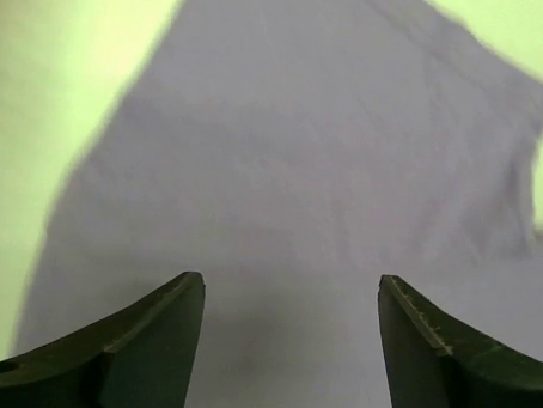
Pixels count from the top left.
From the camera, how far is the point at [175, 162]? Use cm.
22cm
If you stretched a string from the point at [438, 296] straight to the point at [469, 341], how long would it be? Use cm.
16cm
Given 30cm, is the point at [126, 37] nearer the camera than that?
yes
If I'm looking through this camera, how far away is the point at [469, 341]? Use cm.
9cm
